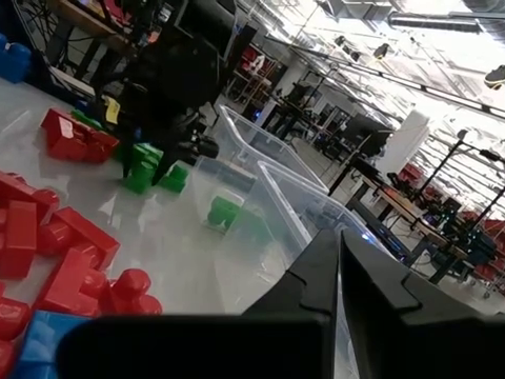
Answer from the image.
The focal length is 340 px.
(1) If someone viewed this photo upside down, would the blue block at (51,325) look lower than the red block at (69,231) to them?
Solution: no
(2) Seen from the camera, would moving leftward make the gripper's sideways miss of the red block at (69,231) worse?
Solution: no
